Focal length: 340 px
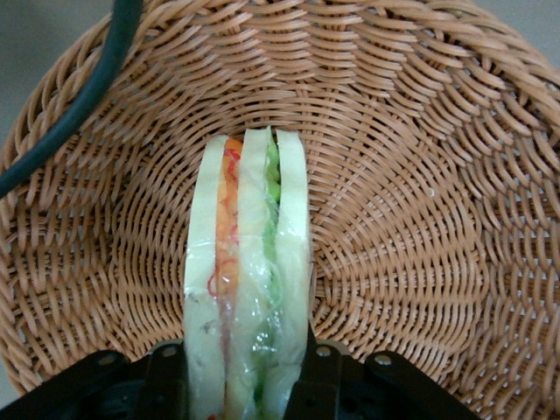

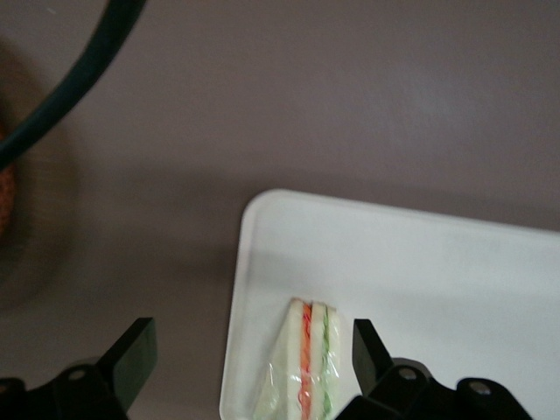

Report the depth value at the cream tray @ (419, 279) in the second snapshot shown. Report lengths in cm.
The camera is 31.7cm from the cream tray @ (419, 279) in the second snapshot shown.

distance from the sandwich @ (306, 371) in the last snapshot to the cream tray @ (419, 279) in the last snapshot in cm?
Best guess: 13.3cm.

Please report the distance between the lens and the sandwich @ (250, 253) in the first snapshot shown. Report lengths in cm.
Roughly 12.4cm.

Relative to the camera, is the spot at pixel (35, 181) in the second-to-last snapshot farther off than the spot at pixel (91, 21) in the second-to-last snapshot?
No

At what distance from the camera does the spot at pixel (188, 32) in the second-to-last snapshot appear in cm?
It's about 14.4cm away.

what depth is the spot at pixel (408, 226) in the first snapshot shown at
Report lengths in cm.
Roughly 17.8cm from the viewpoint.

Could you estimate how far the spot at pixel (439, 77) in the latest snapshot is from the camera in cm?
That's 28.1cm.

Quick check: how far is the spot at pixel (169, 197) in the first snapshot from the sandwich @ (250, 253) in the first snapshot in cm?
Just about 9.0cm.

